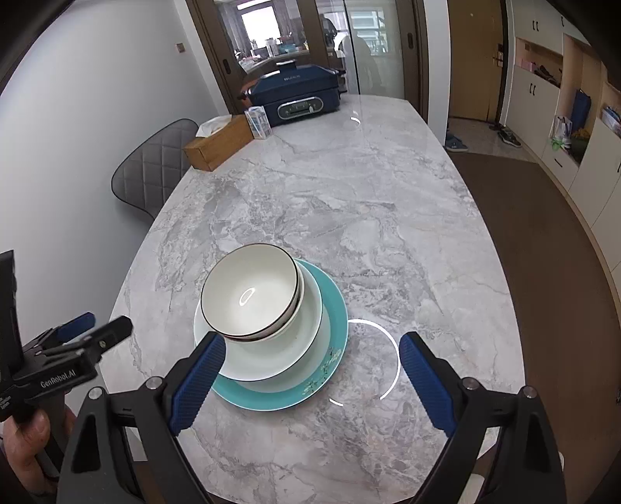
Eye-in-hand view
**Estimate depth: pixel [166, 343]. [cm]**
Roughly 33.8 cm from the viewpoint.

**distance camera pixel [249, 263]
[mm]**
269 mm, roughly.

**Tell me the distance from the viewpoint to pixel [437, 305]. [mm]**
293 mm, roughly.

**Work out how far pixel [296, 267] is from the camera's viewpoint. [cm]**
I'd say 25.5 cm.

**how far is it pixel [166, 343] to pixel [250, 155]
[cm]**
About 54.1 cm apart.

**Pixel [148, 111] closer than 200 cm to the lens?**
yep

